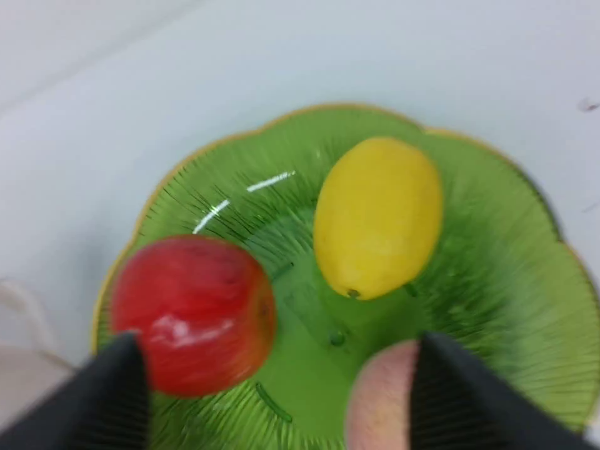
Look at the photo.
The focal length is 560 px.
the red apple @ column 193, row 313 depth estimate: 24 centimetres
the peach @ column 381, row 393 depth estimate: 24 centimetres
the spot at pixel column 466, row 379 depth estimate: 9 centimetres
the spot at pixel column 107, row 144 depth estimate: 38 centimetres
